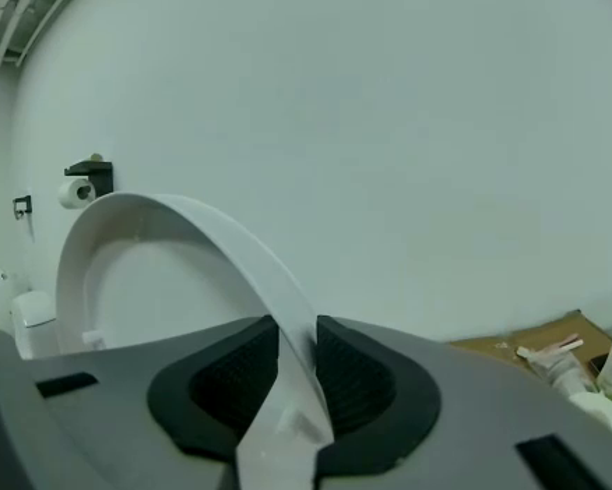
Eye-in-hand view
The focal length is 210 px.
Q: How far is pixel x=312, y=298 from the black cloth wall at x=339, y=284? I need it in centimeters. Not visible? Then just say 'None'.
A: None
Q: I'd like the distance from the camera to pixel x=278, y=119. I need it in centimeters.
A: 34.9
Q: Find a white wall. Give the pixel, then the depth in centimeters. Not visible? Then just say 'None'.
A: x=379, y=90, 30.4 cm
